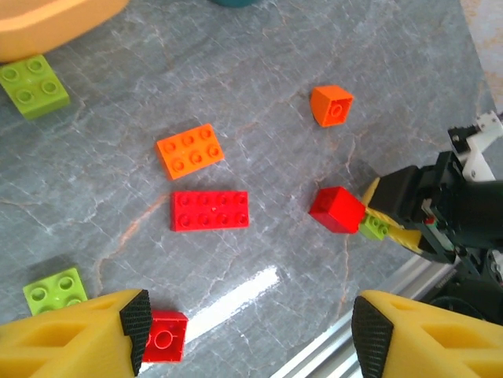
Q: In the wrist camera image, does the red cube at column 336, row 209 need to be moved right or left to be at the red two-by-four brick at column 209, row 211?
A: Left
Q: In the displayed image, does the red cube at column 336, row 209 lie down or up relative to the orange two-by-three brick at column 189, row 150?
A: Down
Q: In this image, would the orange two-by-three brick at column 189, row 150 be right or left of the red cube at column 336, row 209?
A: Left
Q: Is the orange two-by-three brick at column 189, row 150 less than 50 millimeters in width?
A: Yes
Q: If the orange two-by-three brick at column 189, row 150 were slid to the red two-by-four brick at column 209, row 211, which way would it move in the image, down or up?
A: Down
Q: With the gripper fingers opening to 30 millimeters, is the red cube at column 336, row 209 too wide to fit between them?
A: Yes
Q: If the gripper fingers can only open to 20 millimeters, is the red two-by-four brick at column 209, row 211 too wide to fit between them?
A: Yes
